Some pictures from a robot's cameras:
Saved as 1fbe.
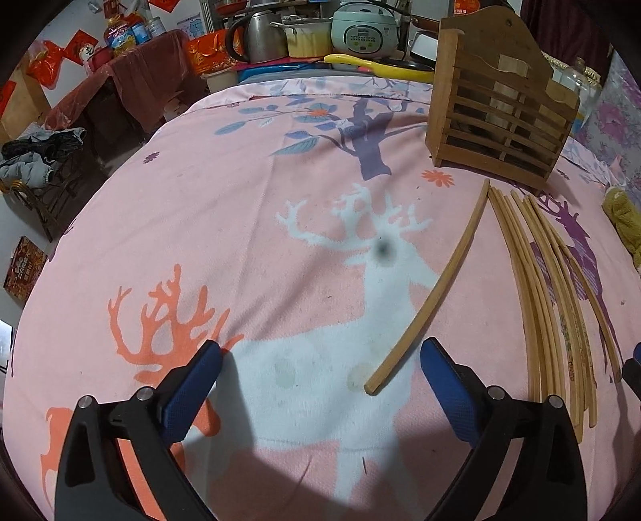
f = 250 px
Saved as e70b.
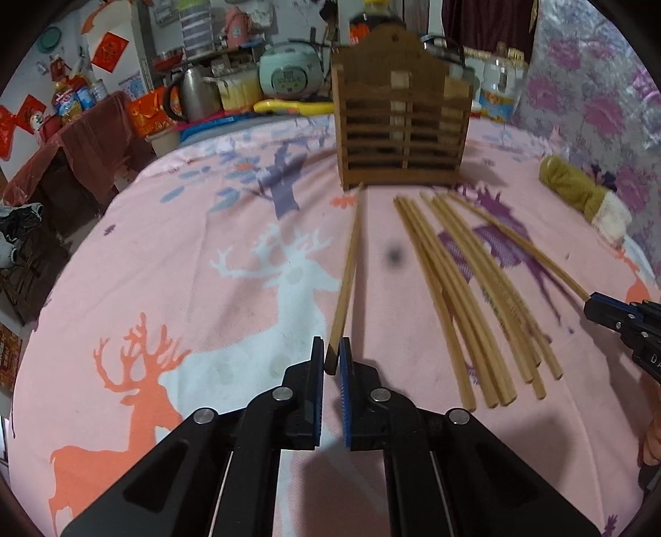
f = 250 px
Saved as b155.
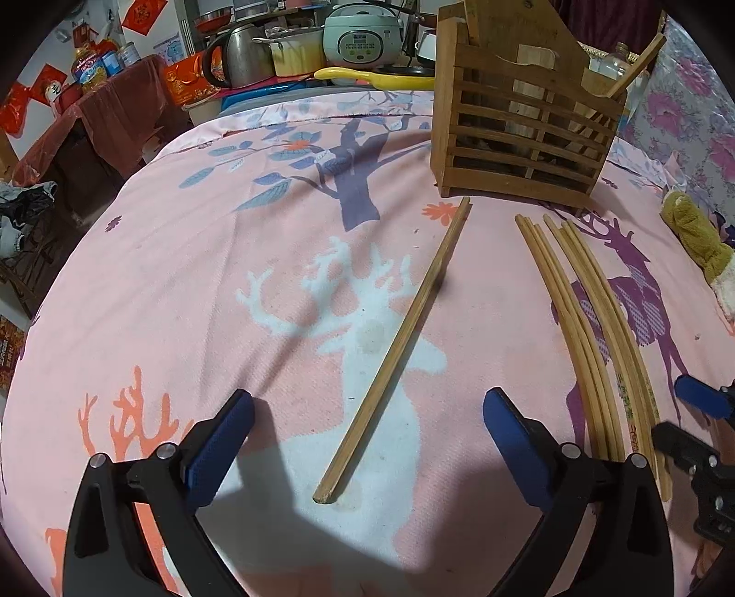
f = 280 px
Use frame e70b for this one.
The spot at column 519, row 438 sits 9.8 centimeters from the camera.
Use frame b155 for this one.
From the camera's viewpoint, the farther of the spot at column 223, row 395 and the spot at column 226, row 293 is the spot at column 226, row 293.
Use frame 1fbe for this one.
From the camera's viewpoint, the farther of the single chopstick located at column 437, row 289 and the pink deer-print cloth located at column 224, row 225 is the pink deer-print cloth.
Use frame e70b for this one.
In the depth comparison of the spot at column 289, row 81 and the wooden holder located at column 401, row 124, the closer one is the wooden holder located at column 401, row 124.
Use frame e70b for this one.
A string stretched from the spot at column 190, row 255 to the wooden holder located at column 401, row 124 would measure 24.0 centimeters.
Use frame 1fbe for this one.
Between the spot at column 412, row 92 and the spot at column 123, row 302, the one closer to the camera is the spot at column 123, row 302.
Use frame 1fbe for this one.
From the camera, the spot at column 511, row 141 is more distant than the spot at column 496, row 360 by 5.6 centimeters.
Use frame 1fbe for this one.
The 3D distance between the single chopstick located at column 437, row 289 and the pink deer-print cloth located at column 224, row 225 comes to 14.1 centimeters.
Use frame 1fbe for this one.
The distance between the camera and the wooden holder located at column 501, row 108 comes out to 13.5 centimeters.
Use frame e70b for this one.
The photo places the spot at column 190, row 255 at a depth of 20.4 centimeters.
